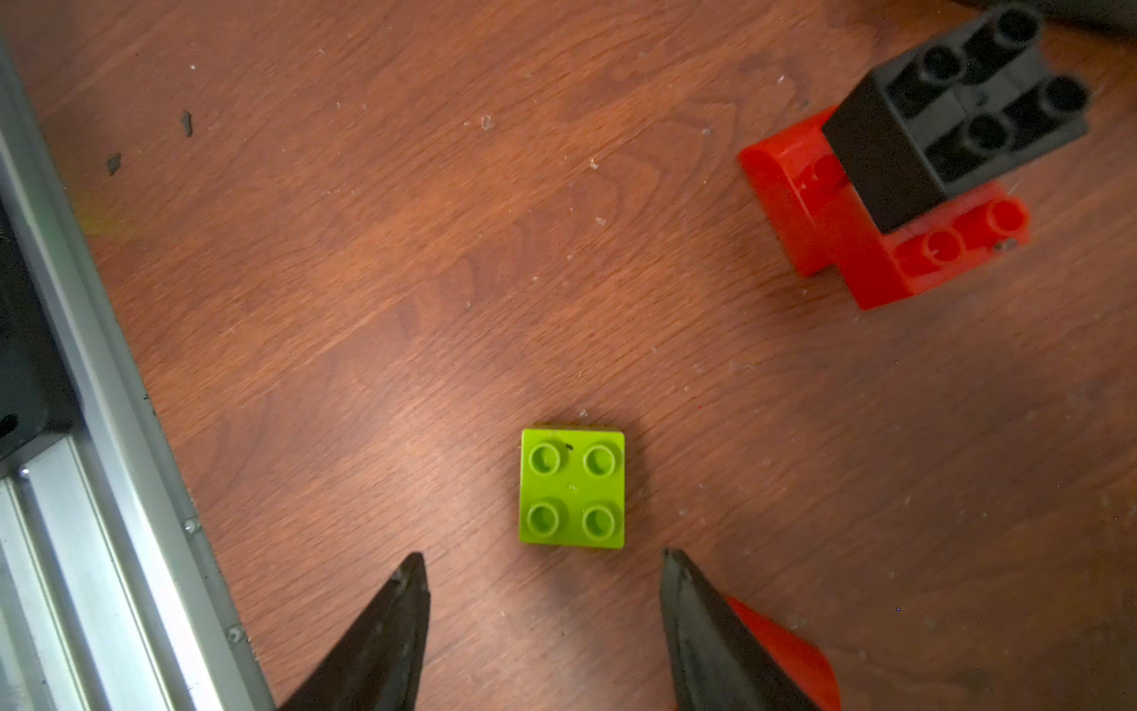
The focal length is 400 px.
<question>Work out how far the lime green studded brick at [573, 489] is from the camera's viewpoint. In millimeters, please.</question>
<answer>119</answer>
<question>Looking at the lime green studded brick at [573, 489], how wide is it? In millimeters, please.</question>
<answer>31</answer>
